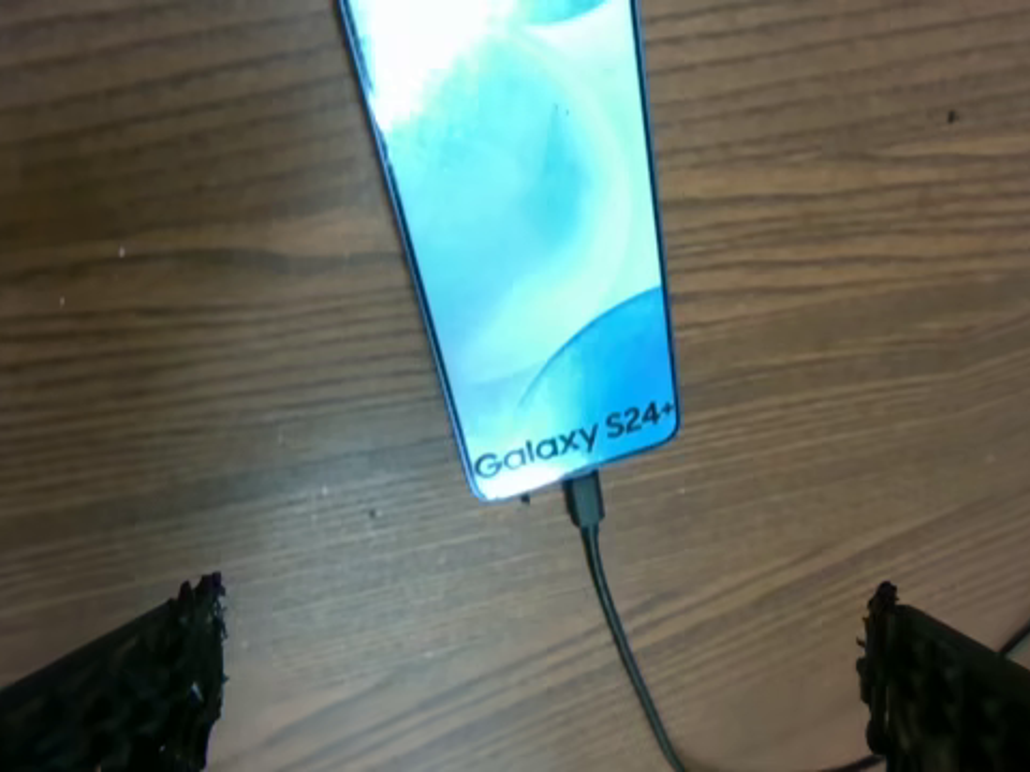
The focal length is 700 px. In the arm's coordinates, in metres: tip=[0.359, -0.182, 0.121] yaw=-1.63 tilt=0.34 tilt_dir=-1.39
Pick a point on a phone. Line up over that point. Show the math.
Phone: at (501, 78)
Where the gripper would land: (407, 348)
Offset right in the image ≈ 0.028 m
Offset up in the image ≈ 0.075 m
Image right, in the arm's axes = (cos(yaw), sin(yaw)) = (cos(-1.63), sin(-1.63)) = (-0.059, -0.998)
Image up, in the arm's axes = (-sin(yaw), cos(yaw)) = (0.998, -0.059)
Move = offset right × image right + offset up × image up = 0.028 × (-0.059, -0.998) + 0.075 × (0.998, -0.059) = (0.073, -0.032) m
Target = tip + move = (0.359, -0.182) + (0.073, -0.032) = (0.432, -0.214) m
Distance to move = √(0.073² + (-0.032)²) = 0.080 m
Lined up to begin with (within 0.02 m)? 0.080 ≥ 0.02, so no
